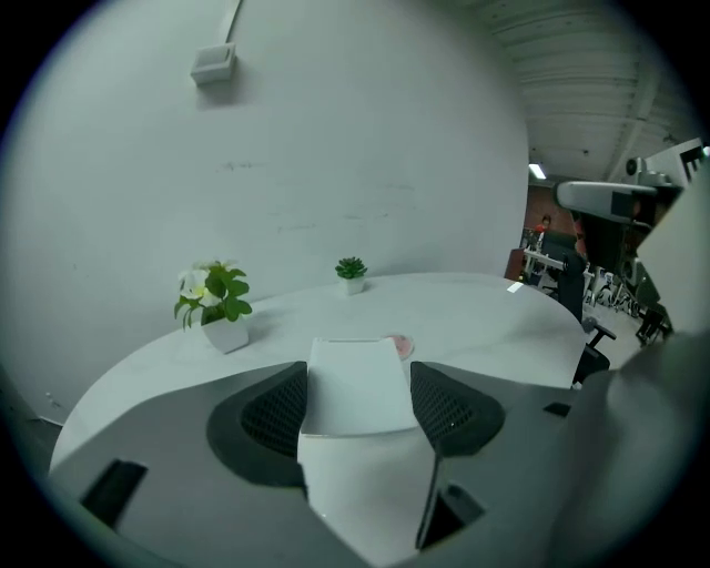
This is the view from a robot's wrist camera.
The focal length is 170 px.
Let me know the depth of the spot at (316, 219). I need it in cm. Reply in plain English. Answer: Close to 39.2 cm.
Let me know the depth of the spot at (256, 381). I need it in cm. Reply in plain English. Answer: Close to 6.0 cm.
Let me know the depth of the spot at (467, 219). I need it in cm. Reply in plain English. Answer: Close to 66.0 cm.
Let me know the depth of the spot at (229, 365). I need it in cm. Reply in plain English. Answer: Close to 21.0 cm.
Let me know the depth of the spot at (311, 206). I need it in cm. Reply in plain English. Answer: Close to 37.5 cm.
